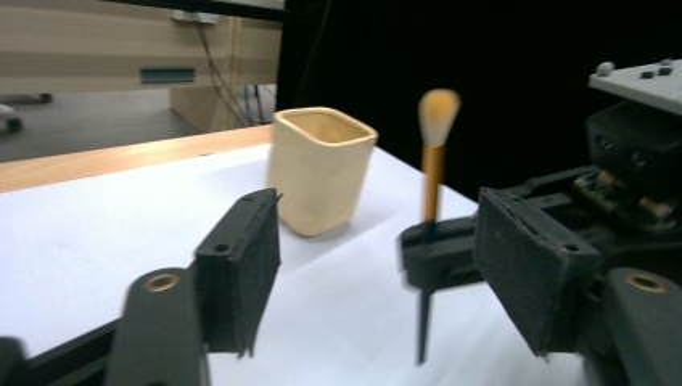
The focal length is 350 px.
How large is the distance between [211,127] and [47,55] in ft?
2.376

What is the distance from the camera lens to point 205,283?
7.0cm

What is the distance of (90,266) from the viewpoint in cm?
27.2

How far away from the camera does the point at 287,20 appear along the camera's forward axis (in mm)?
1258

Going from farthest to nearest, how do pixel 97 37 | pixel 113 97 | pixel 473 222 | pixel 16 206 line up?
pixel 113 97 → pixel 97 37 → pixel 16 206 → pixel 473 222

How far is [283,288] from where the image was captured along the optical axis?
0.967 ft

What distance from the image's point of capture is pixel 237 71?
1577 mm

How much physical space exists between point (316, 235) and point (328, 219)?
0.022 meters

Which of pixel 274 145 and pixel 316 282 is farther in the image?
pixel 274 145

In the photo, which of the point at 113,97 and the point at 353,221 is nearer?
the point at 353,221

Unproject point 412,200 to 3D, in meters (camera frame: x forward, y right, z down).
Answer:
(0.472, 0.096, 0.010)

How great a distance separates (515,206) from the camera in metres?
0.089

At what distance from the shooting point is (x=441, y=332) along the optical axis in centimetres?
29.1

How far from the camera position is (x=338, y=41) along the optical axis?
1.270 m

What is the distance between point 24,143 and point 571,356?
1904mm

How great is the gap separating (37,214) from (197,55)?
1305 millimetres

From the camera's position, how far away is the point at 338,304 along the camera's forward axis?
0.293 meters

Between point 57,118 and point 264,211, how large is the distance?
207.9 centimetres

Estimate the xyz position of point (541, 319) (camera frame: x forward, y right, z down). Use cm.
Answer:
(7.4, 4.3, 2.7)

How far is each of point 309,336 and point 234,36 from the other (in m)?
1.501

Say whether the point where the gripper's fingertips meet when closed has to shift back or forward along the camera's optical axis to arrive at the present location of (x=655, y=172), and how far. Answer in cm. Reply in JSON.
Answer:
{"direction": "forward", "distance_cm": 3.2}

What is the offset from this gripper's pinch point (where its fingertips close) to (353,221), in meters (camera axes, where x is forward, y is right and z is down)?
(0.287, 0.004, 0.025)

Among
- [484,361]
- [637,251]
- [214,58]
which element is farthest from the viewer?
[214,58]

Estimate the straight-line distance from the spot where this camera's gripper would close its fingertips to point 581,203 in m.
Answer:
0.127

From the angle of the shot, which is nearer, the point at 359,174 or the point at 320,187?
the point at 320,187

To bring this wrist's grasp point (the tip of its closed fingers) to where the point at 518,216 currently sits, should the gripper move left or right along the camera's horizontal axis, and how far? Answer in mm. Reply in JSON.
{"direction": "right", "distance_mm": 33}

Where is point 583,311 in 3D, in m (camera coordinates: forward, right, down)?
(0.069, 0.048, 0.024)
